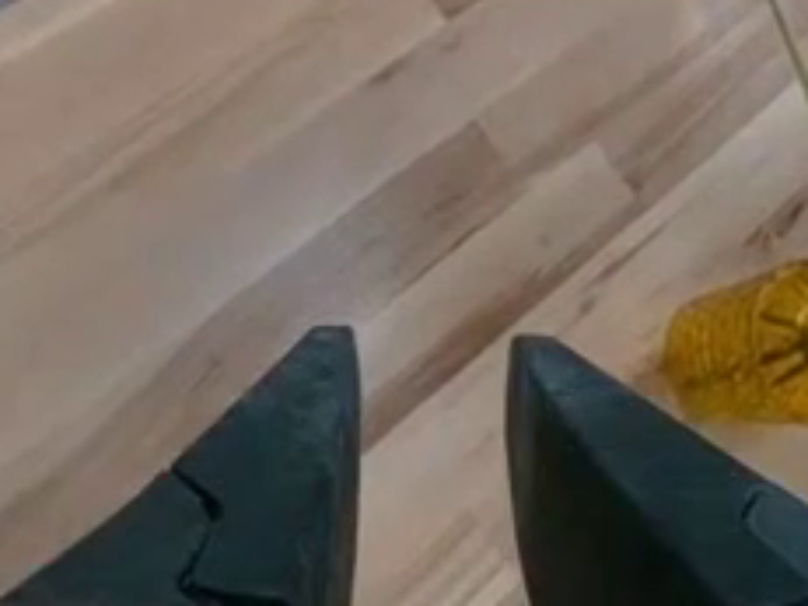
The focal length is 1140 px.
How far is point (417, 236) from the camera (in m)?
0.519
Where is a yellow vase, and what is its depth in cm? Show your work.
Location: (760, 362)
Edge pixels: (771, 274), (771, 422)
Size in pixels = 422 - 274 = 148 px
True size ≈ 6.8 cm
Depth = focal length · true size / size in pixels = 1140 · 6.8 / 148 = 52.4 cm
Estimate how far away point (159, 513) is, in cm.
6.9
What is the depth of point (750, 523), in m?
0.069
